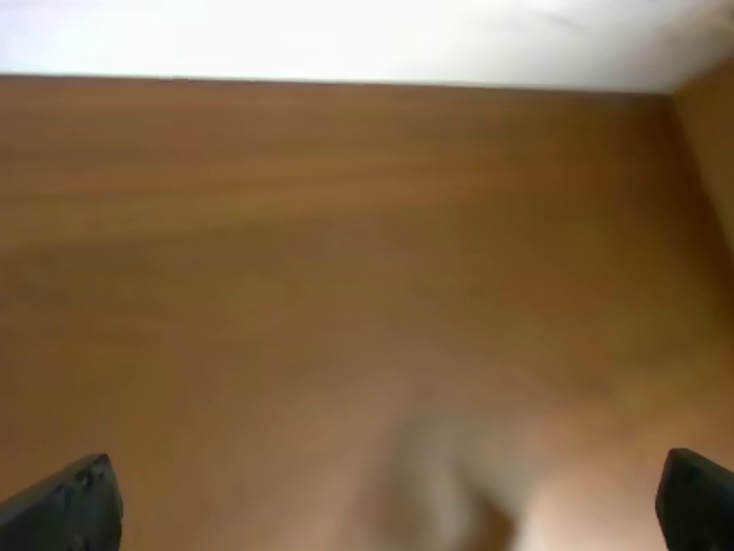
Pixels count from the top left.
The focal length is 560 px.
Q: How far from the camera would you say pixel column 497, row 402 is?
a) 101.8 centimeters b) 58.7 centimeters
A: b
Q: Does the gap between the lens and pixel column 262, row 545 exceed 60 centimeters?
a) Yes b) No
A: b
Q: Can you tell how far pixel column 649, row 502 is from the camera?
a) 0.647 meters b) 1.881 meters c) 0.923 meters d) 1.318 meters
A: a
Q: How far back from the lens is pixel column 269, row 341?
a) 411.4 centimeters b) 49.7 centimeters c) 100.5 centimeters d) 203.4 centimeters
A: b
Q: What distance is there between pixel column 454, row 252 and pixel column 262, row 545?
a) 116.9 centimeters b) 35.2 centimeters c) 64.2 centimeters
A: b
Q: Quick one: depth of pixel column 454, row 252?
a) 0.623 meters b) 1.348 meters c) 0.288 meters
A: a
